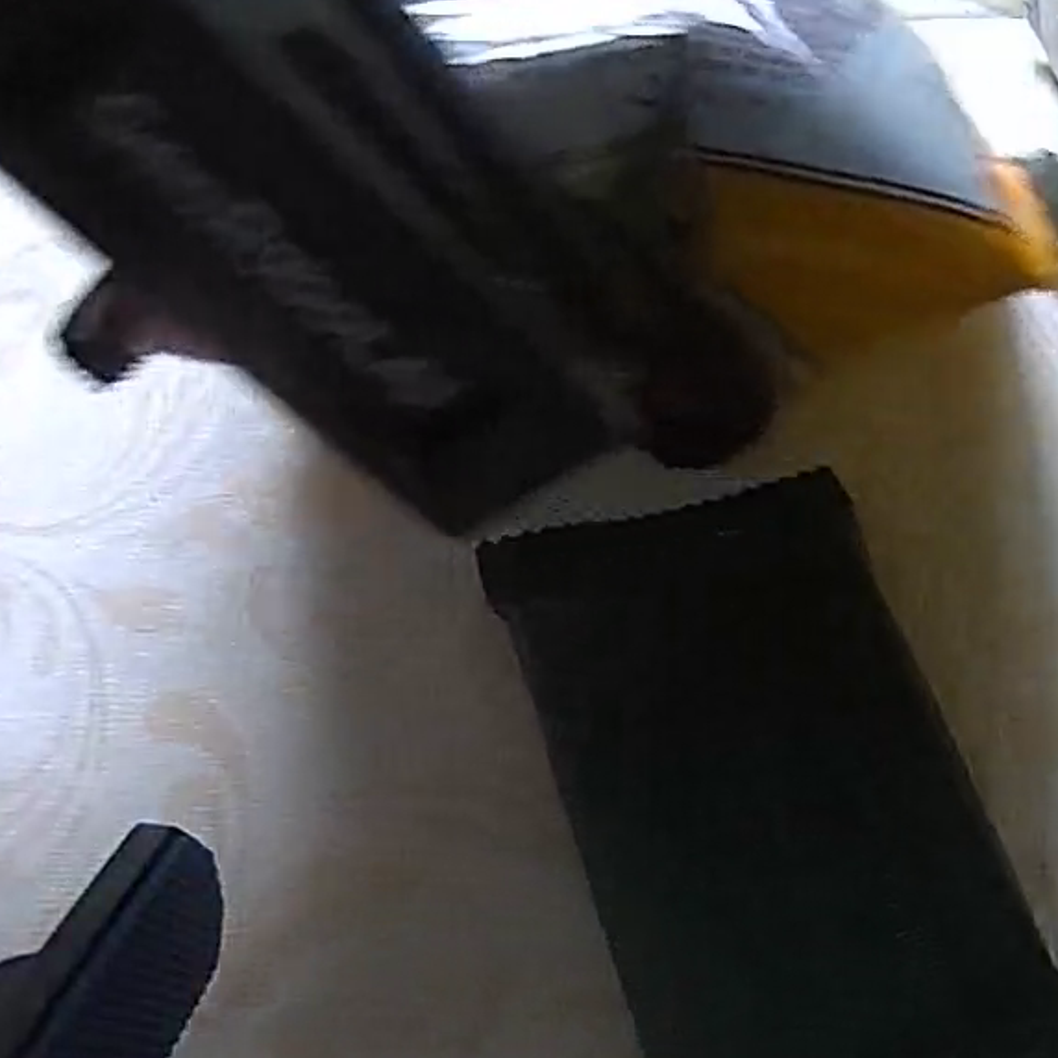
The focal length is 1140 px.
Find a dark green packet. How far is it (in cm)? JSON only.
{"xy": [853, 1012], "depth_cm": 12.1}
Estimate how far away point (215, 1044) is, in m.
0.120
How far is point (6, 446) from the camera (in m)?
0.166
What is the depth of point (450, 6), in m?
0.120
